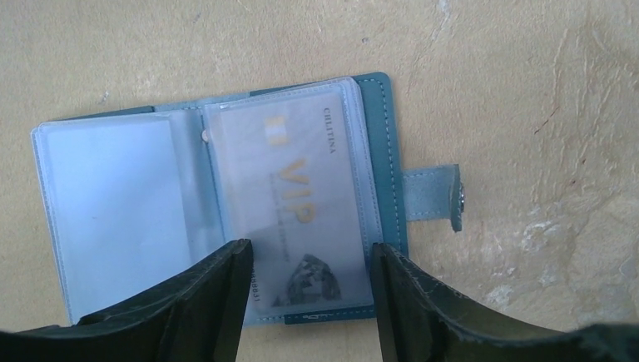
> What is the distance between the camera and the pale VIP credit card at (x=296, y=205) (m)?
around 0.15 m
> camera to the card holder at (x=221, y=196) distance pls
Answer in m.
around 0.16 m
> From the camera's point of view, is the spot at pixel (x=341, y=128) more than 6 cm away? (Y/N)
Y
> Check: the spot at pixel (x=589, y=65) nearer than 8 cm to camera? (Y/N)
N
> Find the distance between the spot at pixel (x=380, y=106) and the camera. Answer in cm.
around 15 cm
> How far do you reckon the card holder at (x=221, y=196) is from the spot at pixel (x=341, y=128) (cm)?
around 6 cm
